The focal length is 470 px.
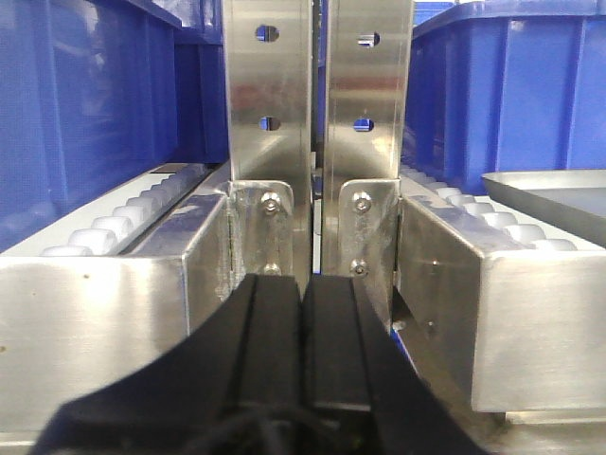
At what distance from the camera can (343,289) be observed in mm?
108

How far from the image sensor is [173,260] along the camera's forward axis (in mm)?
179

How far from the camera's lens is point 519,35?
1.319ft

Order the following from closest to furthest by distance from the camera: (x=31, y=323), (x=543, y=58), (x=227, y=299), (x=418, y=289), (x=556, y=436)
(x=227, y=299), (x=31, y=323), (x=556, y=436), (x=418, y=289), (x=543, y=58)

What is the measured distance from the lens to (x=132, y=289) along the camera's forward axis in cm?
17.4

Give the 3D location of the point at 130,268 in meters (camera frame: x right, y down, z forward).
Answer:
(-0.060, 0.023, 0.174)

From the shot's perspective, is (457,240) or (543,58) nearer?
(457,240)

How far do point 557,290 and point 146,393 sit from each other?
0.174m

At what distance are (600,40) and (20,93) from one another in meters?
0.452

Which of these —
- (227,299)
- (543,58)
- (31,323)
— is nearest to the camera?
(227,299)

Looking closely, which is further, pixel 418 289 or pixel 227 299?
pixel 418 289

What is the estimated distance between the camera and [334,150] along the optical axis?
0.936 ft

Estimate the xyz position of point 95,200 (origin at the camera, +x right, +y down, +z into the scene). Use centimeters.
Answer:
(-14.8, -0.5, 35.3)

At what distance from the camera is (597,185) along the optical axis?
1.340ft

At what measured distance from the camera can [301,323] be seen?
95 mm

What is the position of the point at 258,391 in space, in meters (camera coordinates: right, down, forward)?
(-0.005, 0.028, 0.072)

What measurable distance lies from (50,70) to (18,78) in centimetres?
2.2

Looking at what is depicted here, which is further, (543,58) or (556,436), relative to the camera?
(543,58)

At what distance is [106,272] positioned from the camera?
172 millimetres

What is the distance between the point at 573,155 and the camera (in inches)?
17.02

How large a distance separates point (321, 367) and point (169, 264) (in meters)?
0.115

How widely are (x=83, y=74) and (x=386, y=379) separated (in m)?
0.346

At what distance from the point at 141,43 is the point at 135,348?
1.234ft
